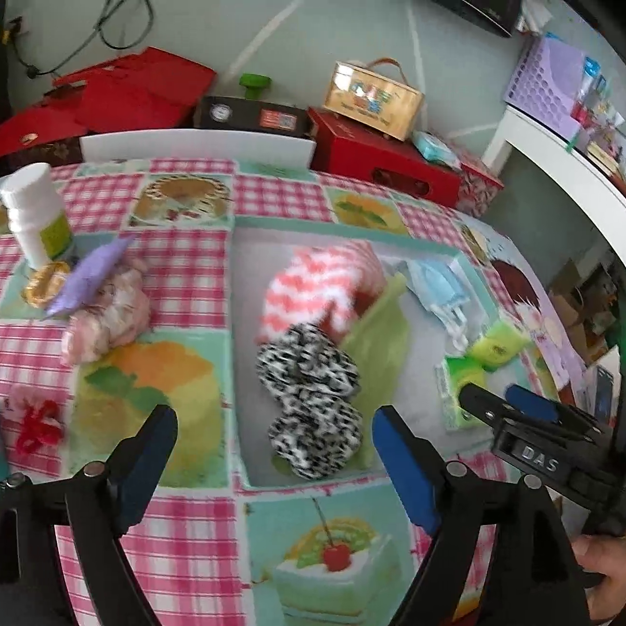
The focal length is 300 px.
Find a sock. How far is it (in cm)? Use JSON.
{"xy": [313, 289], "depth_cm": 20.7}
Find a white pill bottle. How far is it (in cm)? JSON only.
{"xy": [36, 212], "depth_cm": 17.7}
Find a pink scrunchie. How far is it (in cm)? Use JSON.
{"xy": [110, 313], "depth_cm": 19.2}
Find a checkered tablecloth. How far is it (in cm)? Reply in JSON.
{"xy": [188, 530], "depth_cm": 14.6}
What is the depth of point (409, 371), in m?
0.233
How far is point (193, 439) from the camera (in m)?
0.180
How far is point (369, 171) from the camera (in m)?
0.487
